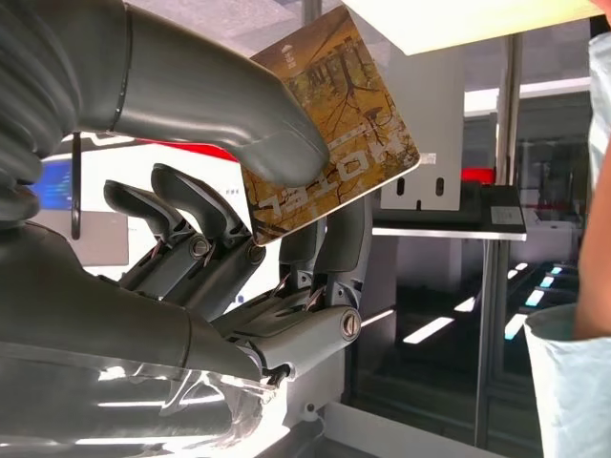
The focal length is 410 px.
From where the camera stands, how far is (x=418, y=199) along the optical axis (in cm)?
104.6

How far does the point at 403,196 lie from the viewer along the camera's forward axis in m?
1.06

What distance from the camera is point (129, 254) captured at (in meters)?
1.35

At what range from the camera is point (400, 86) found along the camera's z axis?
1.10 meters

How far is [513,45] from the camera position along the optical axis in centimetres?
129.9

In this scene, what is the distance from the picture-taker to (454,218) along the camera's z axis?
3.304 feet

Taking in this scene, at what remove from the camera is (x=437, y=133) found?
1.05 m

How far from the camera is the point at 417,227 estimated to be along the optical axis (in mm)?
1033
